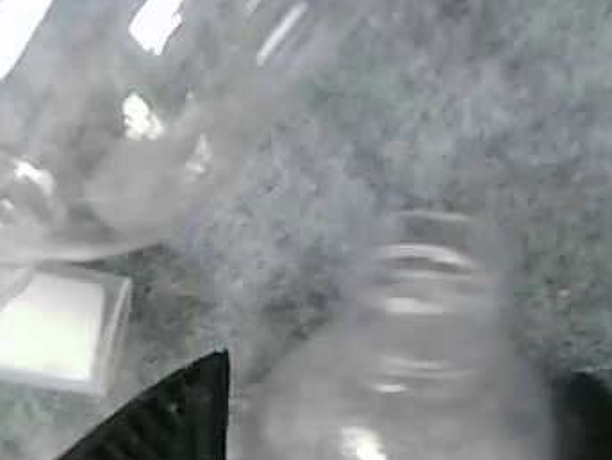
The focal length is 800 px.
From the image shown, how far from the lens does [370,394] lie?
0.382ft

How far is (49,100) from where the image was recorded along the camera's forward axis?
11.3 centimetres

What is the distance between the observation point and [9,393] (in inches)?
5.34

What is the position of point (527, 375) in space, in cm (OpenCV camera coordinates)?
(3.3, 2.2, 12.1)

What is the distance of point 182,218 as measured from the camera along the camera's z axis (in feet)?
0.391

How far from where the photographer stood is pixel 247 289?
12.3 cm

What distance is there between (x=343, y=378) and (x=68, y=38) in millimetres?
61

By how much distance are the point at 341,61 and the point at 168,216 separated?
0.034 metres

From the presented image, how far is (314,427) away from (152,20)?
0.203 ft

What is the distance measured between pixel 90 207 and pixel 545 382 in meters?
0.074

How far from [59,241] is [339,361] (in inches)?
1.75

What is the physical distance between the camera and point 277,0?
105 millimetres

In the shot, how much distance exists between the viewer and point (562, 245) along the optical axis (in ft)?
0.379

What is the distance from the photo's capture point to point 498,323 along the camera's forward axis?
0.120 m

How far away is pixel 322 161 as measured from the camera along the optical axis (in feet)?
0.372

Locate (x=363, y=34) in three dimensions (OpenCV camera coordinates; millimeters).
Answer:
(7, -25, 106)

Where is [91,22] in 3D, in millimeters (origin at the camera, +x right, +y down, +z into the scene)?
(-28, -27, 108)
